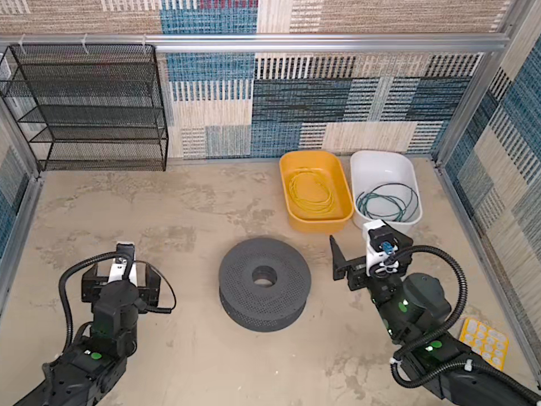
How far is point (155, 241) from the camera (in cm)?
106.0
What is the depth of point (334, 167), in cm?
116.3
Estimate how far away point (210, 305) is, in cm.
93.7
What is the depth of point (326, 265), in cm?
101.3
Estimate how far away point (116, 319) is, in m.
0.621
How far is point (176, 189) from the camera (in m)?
1.166
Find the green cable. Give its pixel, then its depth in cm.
(388, 202), 113.6 cm
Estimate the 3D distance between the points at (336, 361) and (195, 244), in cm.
41.5
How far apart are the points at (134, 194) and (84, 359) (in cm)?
60.4
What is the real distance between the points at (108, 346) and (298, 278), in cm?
43.6
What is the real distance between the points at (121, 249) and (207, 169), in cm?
56.0
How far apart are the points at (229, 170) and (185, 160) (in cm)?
14.4
